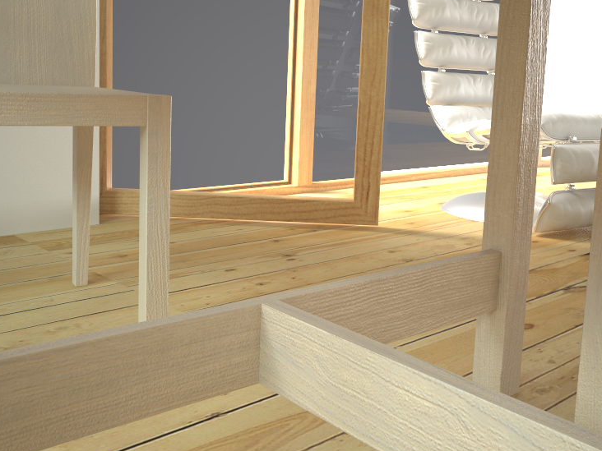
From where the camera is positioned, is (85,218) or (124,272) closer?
(85,218)

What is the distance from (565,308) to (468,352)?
392 millimetres

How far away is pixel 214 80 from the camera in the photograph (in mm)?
2271

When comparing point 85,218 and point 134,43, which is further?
point 134,43

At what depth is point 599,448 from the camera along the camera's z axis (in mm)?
510

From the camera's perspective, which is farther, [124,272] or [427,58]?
[427,58]

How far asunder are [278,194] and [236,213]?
0.15 metres

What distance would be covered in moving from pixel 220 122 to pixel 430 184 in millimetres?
1391

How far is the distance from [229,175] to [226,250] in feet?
1.30

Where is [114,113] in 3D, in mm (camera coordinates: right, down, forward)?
(-294, -177, 1162)

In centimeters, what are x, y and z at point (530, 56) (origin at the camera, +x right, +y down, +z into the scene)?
(33, -24, 102)

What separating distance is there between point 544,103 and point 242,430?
12.0ft

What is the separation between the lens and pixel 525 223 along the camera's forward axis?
42.7 inches

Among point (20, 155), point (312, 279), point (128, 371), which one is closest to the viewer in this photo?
point (128, 371)

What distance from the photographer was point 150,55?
89.1 inches

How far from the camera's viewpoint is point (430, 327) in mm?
1006

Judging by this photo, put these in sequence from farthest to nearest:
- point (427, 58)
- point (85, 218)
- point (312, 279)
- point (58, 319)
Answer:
point (427, 58) → point (312, 279) → point (85, 218) → point (58, 319)

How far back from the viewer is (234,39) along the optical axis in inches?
88.2

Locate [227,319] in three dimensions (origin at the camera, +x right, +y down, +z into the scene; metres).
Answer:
(-0.08, 0.10, 0.78)

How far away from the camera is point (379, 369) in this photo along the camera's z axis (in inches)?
26.5

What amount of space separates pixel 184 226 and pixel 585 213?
1286 mm

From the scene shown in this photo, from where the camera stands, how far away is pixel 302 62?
2.25 meters

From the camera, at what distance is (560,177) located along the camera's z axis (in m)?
2.22
